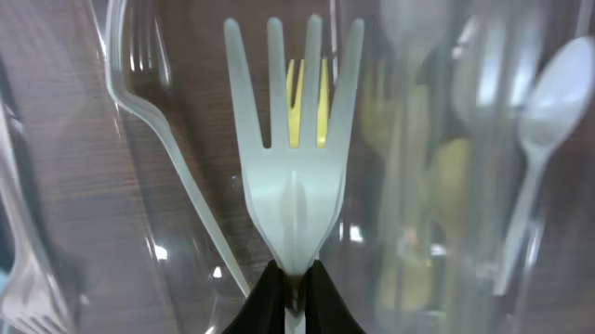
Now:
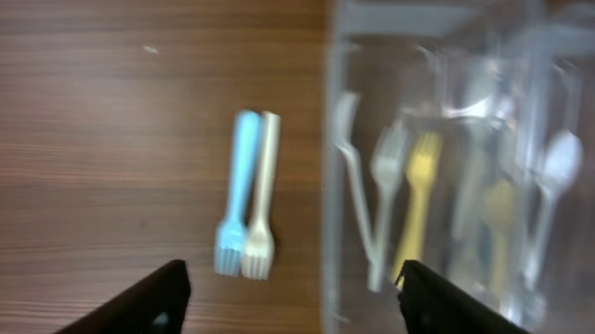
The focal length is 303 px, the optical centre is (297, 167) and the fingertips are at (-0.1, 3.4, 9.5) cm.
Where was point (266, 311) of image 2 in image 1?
out of view
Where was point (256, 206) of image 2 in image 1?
[12, 231]
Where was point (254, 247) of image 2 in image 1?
[19, 303]
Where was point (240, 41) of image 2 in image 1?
out of view
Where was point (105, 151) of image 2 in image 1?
out of view
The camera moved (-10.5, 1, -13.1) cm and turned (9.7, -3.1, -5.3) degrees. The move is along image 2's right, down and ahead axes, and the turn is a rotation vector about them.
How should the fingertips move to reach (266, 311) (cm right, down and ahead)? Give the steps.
Match in image 1: out of view, so can't triangulate
Depth by eye ≈ 31.3 cm
Right of the camera = (x - centre x) * depth / focal length = (266 - 297) * 31.3 / 303 = -3.2 cm
Down from the camera = (y - centre y) * depth / focal length = (311 - 167) * 31.3 / 303 = 14.9 cm
Offset = (right, down, depth) - fingertips = (-3.2, 14.9, 31.3) - (-0.1, 3.4, 9.5) = (-3.1, 11.5, 21.8) cm
Would the fingertips close on that exact spot? no
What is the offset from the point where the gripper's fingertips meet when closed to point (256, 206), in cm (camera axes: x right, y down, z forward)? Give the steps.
Match in image 1: (12, 231)
Lens distortion: small
Without the rotation = (12, 231) rotated by (-9.7, 3.1, 5.3) degrees = (23, 256)
Shift in x = 23 - 256 = -233 px
Pixels from centre = 23 - 297 = -274 px
Depth = (focal length * move right - pixels from centre * move ahead) / shift = (303 * (-10.5) - (-274) * (-13.1)) / (-233) = (-3181.5 - 3589.4) / (-233) = -6770.9 / (-233) = 29.1 cm
Right of the camera = (x - centre x) * depth / focal length = (256 - 297) * 29.1 / 303 = -3.9 cm
Down from the camera = (y - centre y) * depth / focal length = (206 - 167) * 29.1 / 303 = 3.7 cm
Offset = (right, down, depth) - fingertips = (-3.9, 3.7, 29.1) - (-0.1, 3.4, 9.5) = (-3.8, 0.3, 19.6) cm
Would the fingertips close on that exact spot? no
